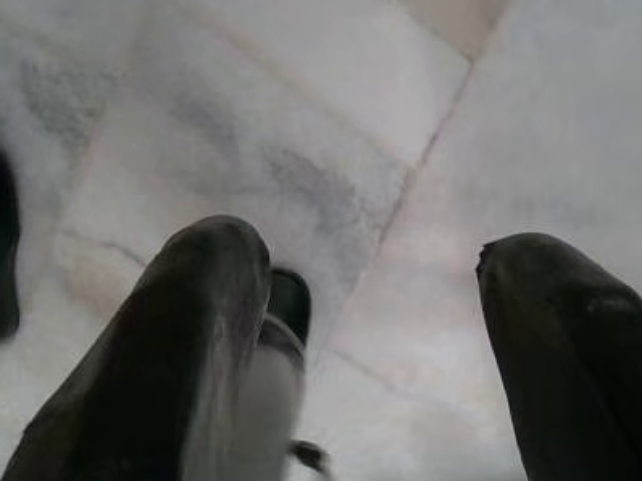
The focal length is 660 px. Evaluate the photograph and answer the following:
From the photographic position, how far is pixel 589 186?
0.64 m

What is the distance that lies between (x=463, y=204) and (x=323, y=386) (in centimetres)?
22.8

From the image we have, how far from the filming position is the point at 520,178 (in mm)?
633

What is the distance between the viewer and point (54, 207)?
2.080ft

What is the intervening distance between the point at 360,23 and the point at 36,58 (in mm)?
309

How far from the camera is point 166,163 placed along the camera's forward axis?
629 millimetres

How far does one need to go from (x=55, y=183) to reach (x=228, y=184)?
0.17 m

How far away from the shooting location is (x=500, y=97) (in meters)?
0.62

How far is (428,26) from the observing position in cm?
61.4

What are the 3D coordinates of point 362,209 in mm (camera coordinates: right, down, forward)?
(39, -31, 636)

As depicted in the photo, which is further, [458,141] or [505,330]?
[458,141]

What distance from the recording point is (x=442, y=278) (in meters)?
0.65

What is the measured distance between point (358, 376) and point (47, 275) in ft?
1.05

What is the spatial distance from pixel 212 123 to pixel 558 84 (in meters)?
0.34

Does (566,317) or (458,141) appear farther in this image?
(458,141)

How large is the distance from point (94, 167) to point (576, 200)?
0.47m

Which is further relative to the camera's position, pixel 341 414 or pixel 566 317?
pixel 341 414

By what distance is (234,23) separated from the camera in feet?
2.01

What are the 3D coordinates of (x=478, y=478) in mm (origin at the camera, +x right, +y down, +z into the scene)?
(160, 242, 672)

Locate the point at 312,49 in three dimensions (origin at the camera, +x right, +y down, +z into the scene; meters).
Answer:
(-0.010, -0.183, 0.616)

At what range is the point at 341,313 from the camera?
25.54 inches
